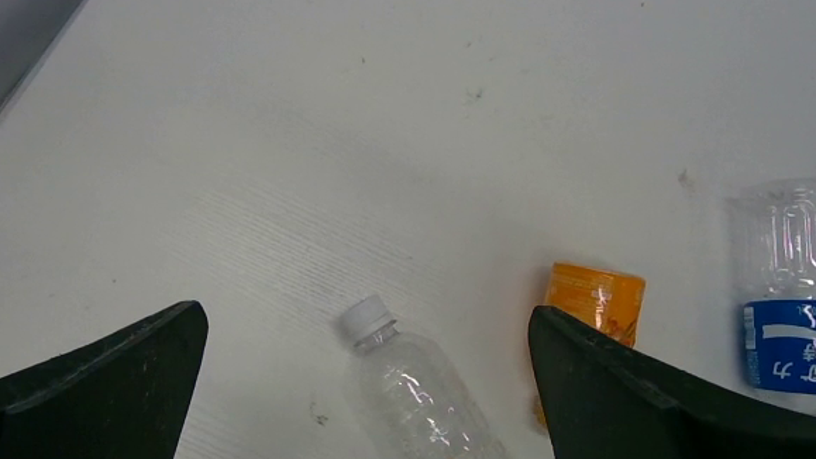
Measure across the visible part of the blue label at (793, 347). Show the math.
Real span ≈ 6.6 cm
Edges: (793, 300), (793, 392)
Span in pixels = 392 - 300 = 92 px
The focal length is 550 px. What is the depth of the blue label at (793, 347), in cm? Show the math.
Distance = focal length × real span / span in pixels = 550 × 6.6 / 92 = 39.5 cm
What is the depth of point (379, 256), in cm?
39.8
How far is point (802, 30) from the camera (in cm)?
50.7
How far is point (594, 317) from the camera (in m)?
0.354
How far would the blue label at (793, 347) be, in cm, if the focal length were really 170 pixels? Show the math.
Distance = focal length × real span / span in pixels = 170 × 6.6 / 92 = 12.2 cm
